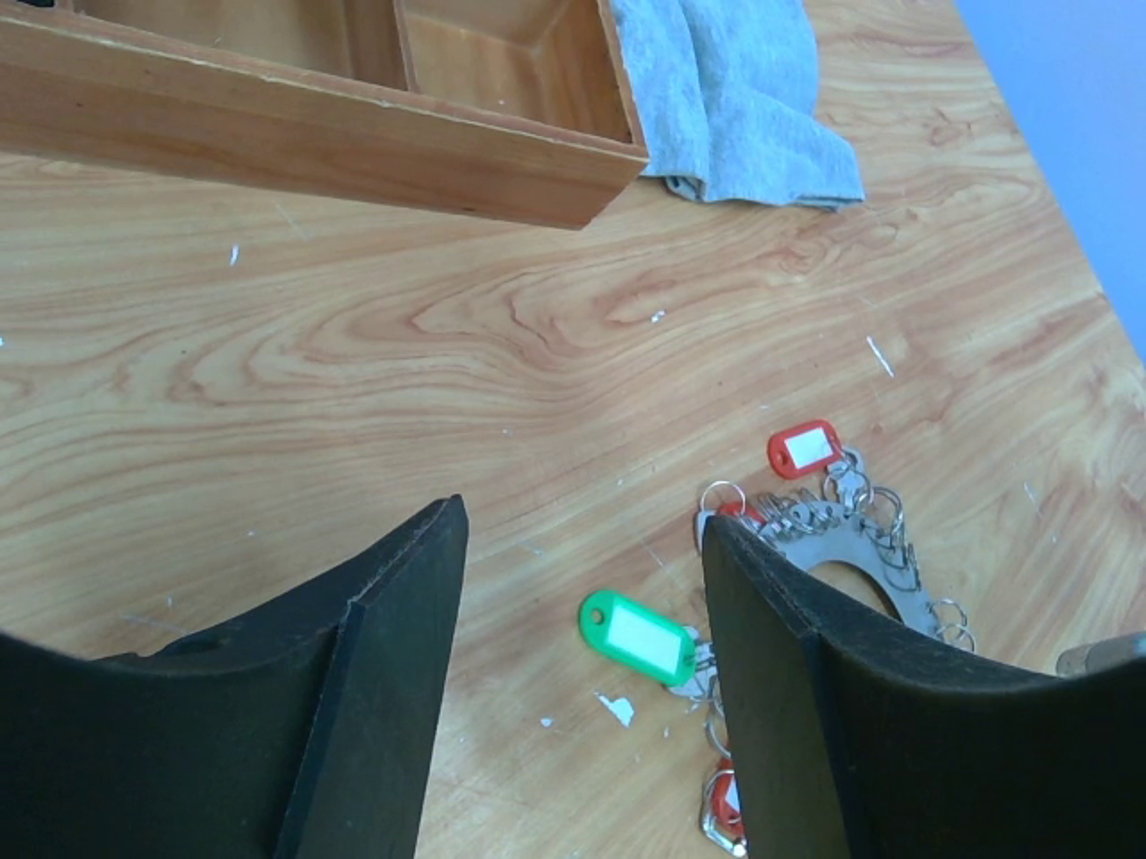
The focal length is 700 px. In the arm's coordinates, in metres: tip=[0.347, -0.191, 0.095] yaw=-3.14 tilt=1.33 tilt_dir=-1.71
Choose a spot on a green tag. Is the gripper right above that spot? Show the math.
Green tag: at (640, 637)
Going straight down, the gripper lands at: (444, 590)
Gap right in the picture ≈ 0.071 m
Gap up in the picture ≈ -0.008 m
Picture right, in the arm's axes = (cos(yaw), sin(yaw)) = (cos(-3.14), sin(-3.14)) = (-1.000, -0.002)
Picture up, in the arm's axes = (-sin(yaw), cos(yaw)) = (0.002, -1.000)
Move = gap right · picture right + gap up · picture up = 0.071 · (-1.000, -0.002) + (-0.008) · (0.002, -1.000) = (-0.071, 0.008) m
New position = tip + move = (0.347, -0.191) + (-0.071, 0.008) = (0.276, -0.183) m
Length of the move = √((-0.071)² + 0.008²) = 0.071 m
Lined up (within 0.02 m)? 0.071 ≥ 0.02, so no
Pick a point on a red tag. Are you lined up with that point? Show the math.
Red tag: at (804, 446)
Going straight down, the gripper lands at: (444, 590)
Gap right in the picture ≈ 0.164 m
Gap up in the picture ≈ 0.087 m
Picture right, in the arm's axes = (cos(yaw), sin(yaw)) = (cos(-3.14), sin(-3.14)) = (-1.000, -0.002)
Picture up, in the arm's axes = (-sin(yaw), cos(yaw)) = (0.002, -1.000)
Move = gap right · picture right + gap up · picture up = 0.164 · (-1.000, -0.002) + 0.087 · (0.002, -1.000) = (-0.164, -0.087) m
New position = tip + move = (0.347, -0.191) + (-0.164, -0.087) = (0.183, -0.278) m
Length of the move = √((-0.164)² + (-0.087)²) = 0.186 m
Lined up (within 0.02 m)? 0.186 ≥ 0.02, so no
